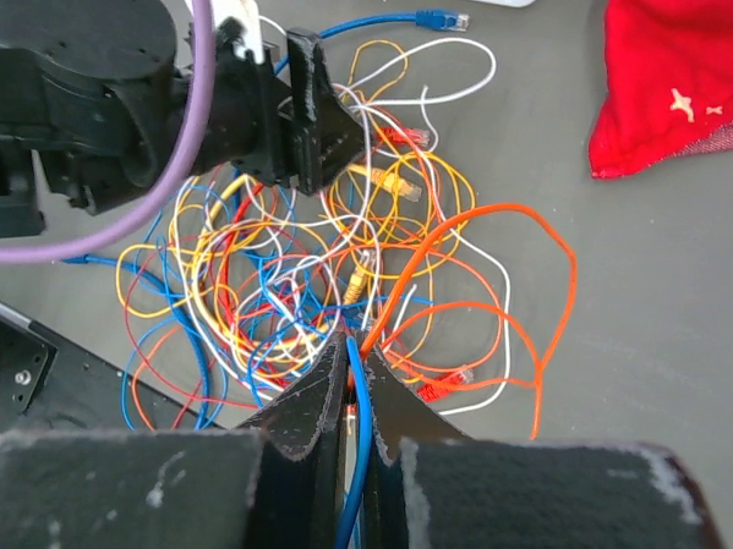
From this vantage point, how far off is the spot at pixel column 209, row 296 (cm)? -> ~42.0 centimetres.
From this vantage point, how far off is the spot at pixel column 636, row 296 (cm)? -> ~33.0 centimetres.
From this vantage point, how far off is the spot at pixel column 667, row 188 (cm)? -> ~33.5 centimetres.
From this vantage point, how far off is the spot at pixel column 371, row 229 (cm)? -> ~38.2 centimetres.
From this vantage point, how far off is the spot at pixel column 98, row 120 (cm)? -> ~19.6 centimetres.
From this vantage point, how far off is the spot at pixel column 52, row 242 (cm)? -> ~48.6 centimetres.
